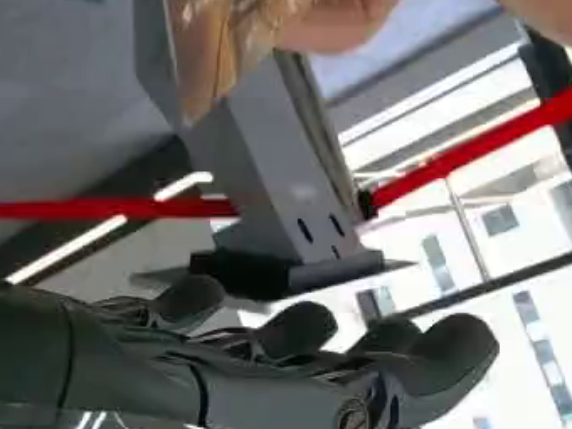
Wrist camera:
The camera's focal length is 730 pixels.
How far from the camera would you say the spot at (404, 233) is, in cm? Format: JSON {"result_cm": 370.8}
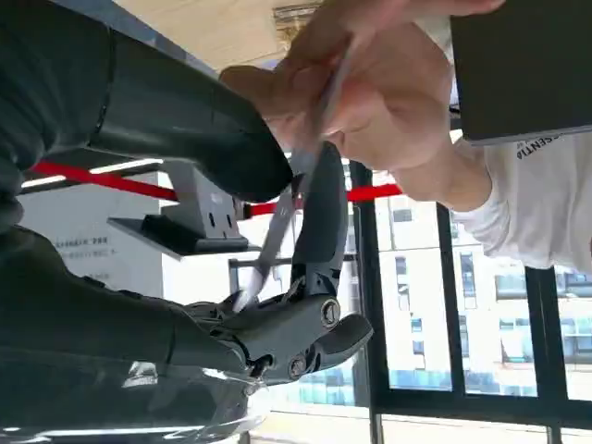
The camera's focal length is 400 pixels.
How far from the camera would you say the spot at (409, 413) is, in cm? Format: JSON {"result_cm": 282.8}
